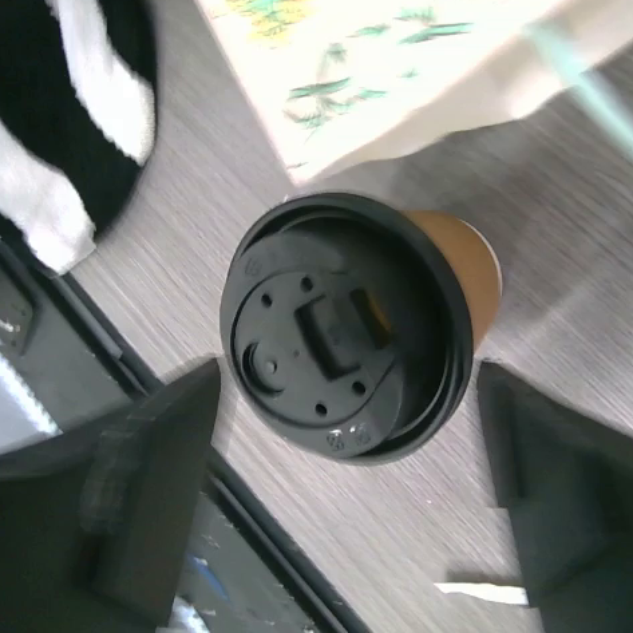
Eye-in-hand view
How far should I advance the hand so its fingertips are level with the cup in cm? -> I'd say 1.4 cm.
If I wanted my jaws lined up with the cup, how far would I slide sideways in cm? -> Approximately 0.3 cm to the right.
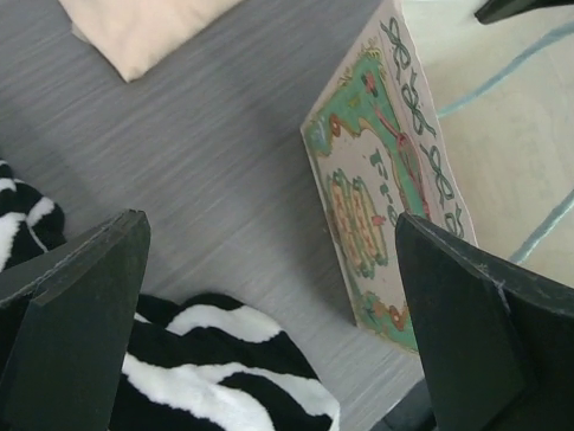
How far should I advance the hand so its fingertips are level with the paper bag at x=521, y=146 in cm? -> I'd say 14.2 cm.
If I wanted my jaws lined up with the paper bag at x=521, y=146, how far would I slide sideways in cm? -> Approximately 17.9 cm to the right.
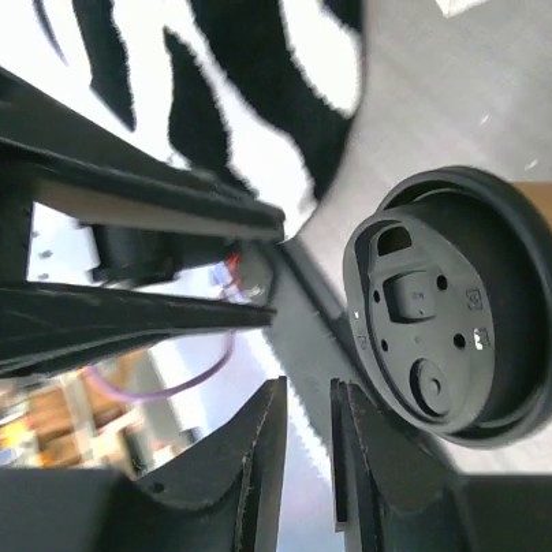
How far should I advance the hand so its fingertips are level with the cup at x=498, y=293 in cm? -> I'd say 1.3 cm.
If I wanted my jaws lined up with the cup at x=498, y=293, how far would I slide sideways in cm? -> Approximately 4.9 cm to the right.
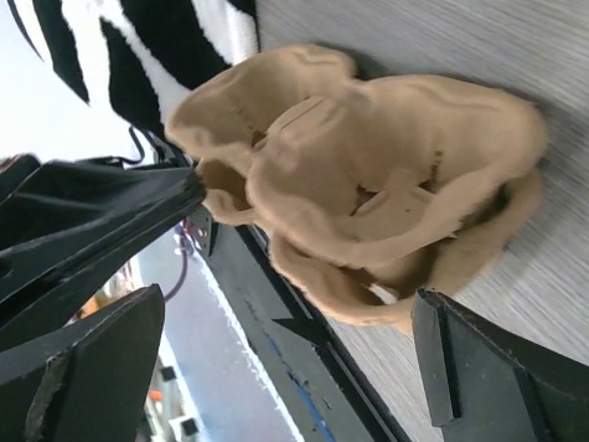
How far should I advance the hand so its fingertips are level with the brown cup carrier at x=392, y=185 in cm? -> I'd say 8.9 cm.
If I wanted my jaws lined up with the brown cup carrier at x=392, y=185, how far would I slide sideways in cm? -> Approximately 4.8 cm to the right.
